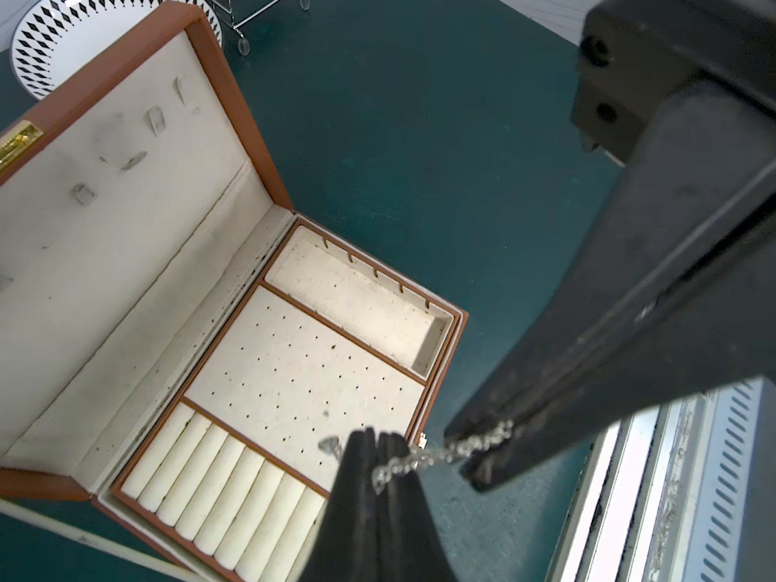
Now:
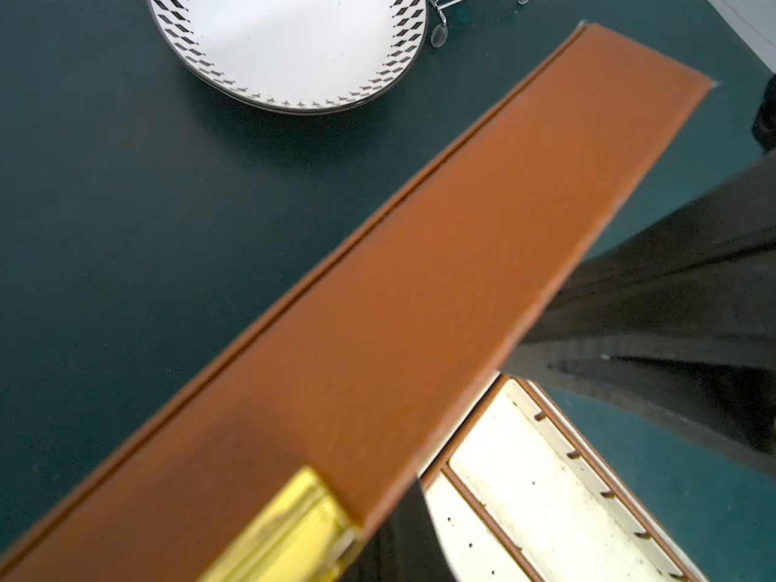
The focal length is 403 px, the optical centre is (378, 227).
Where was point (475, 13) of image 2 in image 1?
[272, 24]
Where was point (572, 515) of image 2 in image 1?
[360, 292]
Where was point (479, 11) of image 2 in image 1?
[275, 22]
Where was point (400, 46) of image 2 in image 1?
hidden
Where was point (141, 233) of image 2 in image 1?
hidden
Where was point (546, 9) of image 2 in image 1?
[325, 7]
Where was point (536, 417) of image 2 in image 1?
[325, 243]
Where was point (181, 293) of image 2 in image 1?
hidden
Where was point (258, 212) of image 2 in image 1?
hidden
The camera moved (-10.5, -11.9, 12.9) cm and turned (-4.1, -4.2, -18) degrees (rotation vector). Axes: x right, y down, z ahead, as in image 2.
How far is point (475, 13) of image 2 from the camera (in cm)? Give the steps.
In image 1: (272, 24)
Lens distortion: small, but non-square pixels can throw off triangulation
Depth by eye: about 38.0 cm
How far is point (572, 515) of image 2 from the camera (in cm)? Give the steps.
In image 1: (360, 292)
Lens distortion: small, but non-square pixels can throw off triangulation
Depth by eye: about 21.3 cm
